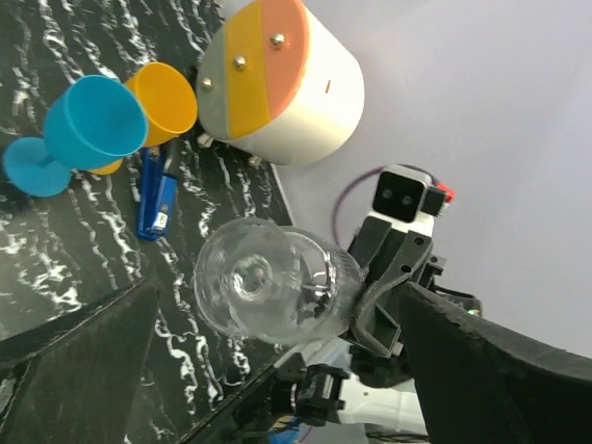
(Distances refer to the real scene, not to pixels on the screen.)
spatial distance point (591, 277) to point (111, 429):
73.7 cm
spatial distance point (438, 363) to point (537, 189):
65.3 cm
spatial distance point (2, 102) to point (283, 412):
58.4 cm
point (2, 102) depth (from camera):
46.6 cm
